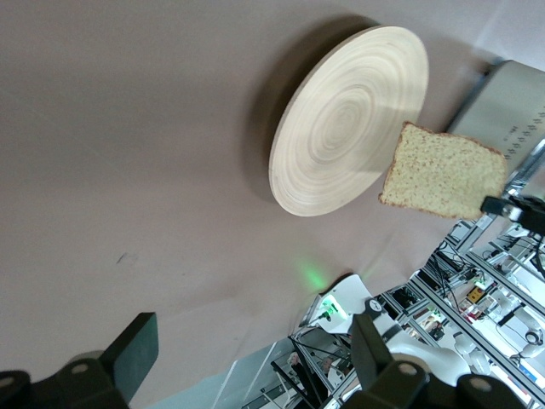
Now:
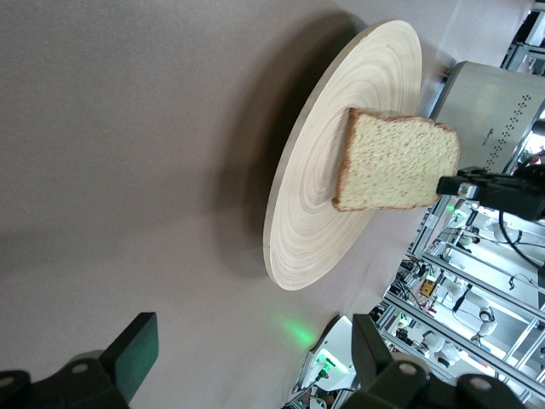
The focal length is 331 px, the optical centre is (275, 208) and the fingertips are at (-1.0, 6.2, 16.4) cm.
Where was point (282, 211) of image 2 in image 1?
[289, 150]
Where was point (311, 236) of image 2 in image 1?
[315, 180]
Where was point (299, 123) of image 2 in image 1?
[299, 90]
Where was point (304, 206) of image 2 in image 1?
[311, 154]
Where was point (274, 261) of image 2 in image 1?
[277, 184]
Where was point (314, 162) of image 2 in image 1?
[323, 122]
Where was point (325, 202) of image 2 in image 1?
[333, 157]
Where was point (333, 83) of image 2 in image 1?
[333, 67]
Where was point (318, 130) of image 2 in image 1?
[326, 99]
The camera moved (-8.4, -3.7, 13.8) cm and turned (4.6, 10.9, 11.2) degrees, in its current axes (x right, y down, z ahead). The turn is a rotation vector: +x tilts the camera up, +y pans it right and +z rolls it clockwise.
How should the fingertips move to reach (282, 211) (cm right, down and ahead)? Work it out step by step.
Same point in image 1: (289, 150)
Lens distortion: small
Without the rotation = (289, 150) rotated by (-4.6, -10.9, -11.2) degrees = (217, 181)
Parallax in x = 217 − 282 = -65 px
Pixels from centre = 217 − 275 = -58 px
Depth = (focal length × move right − pixels from centre × move ahead) / parallax = (331 × (-8.4) − (-58) × 13.8) / (-65) = (-2780.4 − (-800.4)) / (-65) = -1980 / (-65) = 30.5 cm
Right of the camera = (x − centre x) × depth / focal length = (282 − 275) × 30.5 / 331 = 0.6 cm
Down from the camera = (y − centre y) × depth / focal length = (211 − 208) × 30.5 / 331 = 0.3 cm
Offset = (right, down, depth) − fingertips = (0.6, 0.3, 30.5) − (-1.0, 6.2, 16.4) = (1.6, -5.9, 14.1) cm
Between the fingers? no
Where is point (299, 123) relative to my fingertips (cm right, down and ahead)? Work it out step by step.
Same point in image 1: (299, 90)
Lens distortion: small
Without the rotation = (299, 90) rotated by (-4.6, -10.9, -11.2) degrees = (216, 122)
Parallax in x = 216 − 299 = -83 px
Pixels from centre = 216 − 275 = -59 px
Depth = (focal length × move right − pixels from centre × move ahead) / parallax = (331 × (-8.4) − (-59) × 13.8) / (-83) = (-2780.4 − (-814.2)) / (-83) = -1966.2 / (-83) = 23.7 cm
Right of the camera = (x − centre x) × depth / focal length = (299 − 275) × 23.7 / 331 = 1.7 cm
Down from the camera = (y − centre y) × depth / focal length = (123 − 208) × 23.7 / 331 = -6.1 cm
Offset = (right, down, depth) − fingertips = (1.7, -6.1, 23.7) − (-1.0, 6.2, 16.4) = (2.7, -12.3, 7.3) cm
Between the fingers? no
